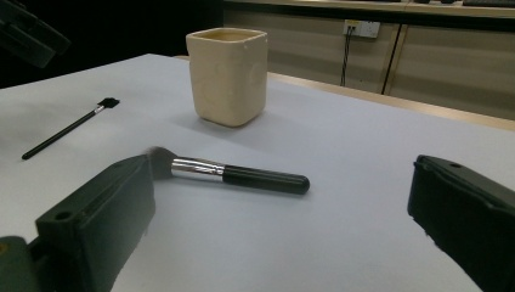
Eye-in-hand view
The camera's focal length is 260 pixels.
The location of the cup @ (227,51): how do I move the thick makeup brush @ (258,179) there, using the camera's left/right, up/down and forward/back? 3.3 centimetres left, 13.5 centimetres up and 4.5 centimetres forward
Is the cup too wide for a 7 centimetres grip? Yep
